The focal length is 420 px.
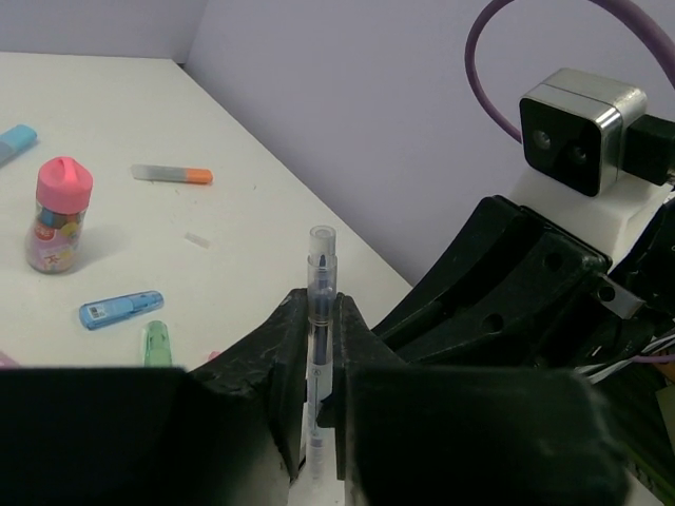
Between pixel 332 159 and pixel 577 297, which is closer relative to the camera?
pixel 577 297

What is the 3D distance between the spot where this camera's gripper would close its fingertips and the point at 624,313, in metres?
0.118

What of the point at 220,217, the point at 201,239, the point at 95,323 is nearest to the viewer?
the point at 95,323

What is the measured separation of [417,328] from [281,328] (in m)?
0.090

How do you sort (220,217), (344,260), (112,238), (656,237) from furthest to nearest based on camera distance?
(344,260)
(220,217)
(112,238)
(656,237)

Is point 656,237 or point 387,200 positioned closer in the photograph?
point 656,237

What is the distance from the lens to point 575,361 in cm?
17.9

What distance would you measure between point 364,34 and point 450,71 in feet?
0.538

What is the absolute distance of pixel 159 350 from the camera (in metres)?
0.425

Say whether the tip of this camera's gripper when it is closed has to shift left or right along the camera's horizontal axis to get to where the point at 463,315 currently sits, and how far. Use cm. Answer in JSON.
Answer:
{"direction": "right", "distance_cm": 5.9}

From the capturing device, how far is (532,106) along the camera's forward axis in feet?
0.564

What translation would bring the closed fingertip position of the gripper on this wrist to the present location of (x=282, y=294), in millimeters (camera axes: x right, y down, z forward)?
(-72, 37, 438)

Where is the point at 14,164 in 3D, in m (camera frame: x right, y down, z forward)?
(-0.383, -0.109, 0.486)

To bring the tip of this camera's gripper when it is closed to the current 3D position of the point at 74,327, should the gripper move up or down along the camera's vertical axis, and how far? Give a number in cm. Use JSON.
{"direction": "down", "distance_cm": 5.3}

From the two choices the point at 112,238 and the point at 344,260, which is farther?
the point at 344,260

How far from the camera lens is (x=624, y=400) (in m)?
2.778

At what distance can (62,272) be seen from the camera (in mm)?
430

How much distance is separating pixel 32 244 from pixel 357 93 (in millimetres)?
558

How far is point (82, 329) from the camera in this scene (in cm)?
40.6

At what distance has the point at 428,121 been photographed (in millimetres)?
706

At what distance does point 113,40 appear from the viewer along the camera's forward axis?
28.59 inches

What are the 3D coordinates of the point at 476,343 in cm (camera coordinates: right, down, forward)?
(5.5, 3.4, 16.4)

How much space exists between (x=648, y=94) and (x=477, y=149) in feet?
0.766

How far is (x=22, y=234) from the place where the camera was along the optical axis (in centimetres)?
43.6

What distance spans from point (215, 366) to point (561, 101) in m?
0.162

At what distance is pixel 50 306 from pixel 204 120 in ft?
1.559

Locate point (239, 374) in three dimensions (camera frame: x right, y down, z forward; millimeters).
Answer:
(-18, 21, 75)
